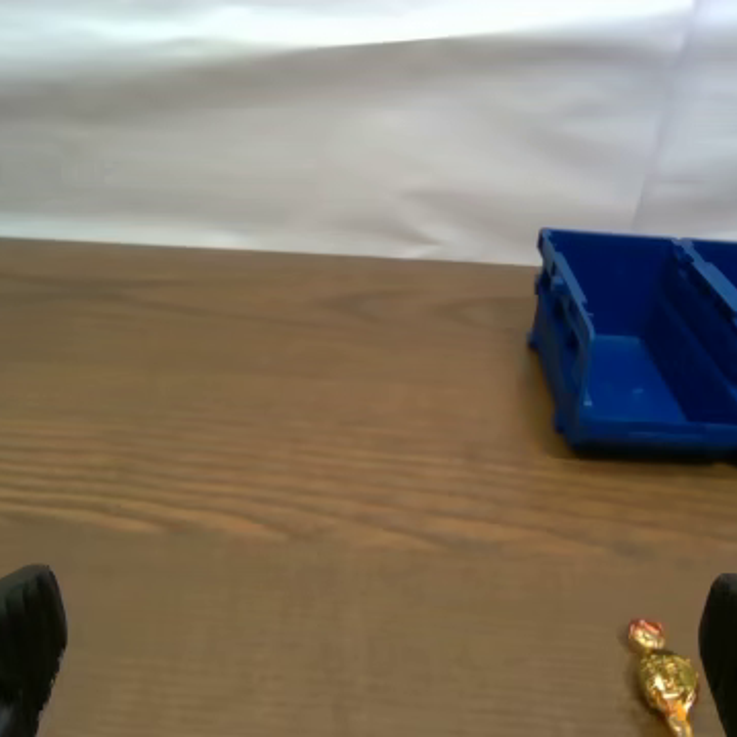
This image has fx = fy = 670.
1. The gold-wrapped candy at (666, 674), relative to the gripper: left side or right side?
right
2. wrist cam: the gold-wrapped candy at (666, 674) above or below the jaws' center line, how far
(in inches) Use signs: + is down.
+5.9
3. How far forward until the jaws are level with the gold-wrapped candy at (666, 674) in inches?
4.6
